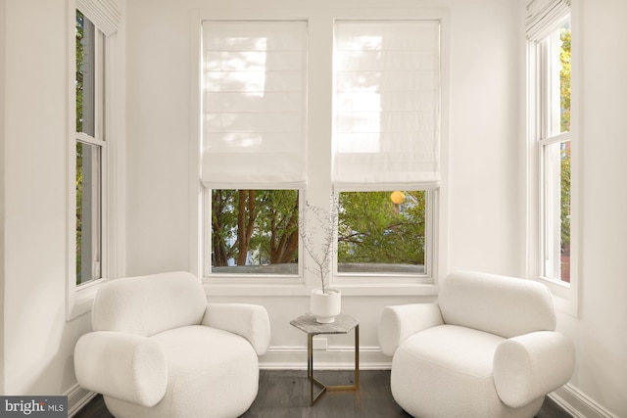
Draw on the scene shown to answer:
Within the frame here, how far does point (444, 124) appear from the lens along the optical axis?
2.86m

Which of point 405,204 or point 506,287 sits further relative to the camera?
point 405,204

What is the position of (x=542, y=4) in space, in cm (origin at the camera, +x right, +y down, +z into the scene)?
(154, -138, 261)

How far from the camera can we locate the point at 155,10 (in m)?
2.89

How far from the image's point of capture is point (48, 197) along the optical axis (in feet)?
6.75

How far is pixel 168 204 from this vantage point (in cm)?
288

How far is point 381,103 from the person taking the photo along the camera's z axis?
9.50 feet

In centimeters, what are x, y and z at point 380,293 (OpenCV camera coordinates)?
(50, 62, 287)

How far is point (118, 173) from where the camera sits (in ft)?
9.12

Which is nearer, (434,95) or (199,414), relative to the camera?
(199,414)

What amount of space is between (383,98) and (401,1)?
2.38 ft

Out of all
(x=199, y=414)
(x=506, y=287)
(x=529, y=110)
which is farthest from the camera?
(x=529, y=110)

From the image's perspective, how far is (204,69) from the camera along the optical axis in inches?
114

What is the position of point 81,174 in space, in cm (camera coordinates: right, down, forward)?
(-151, -22, 253)

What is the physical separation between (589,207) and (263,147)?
211 centimetres

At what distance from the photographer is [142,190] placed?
113 inches

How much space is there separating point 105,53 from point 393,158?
2216 mm

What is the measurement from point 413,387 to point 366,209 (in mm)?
1348

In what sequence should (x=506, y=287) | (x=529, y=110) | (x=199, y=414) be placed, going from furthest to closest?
(x=529, y=110)
(x=506, y=287)
(x=199, y=414)

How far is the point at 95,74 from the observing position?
2.69 metres

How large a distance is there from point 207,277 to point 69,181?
47.0 inches

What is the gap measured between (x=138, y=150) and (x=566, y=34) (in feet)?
10.1

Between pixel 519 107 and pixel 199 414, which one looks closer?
pixel 199 414
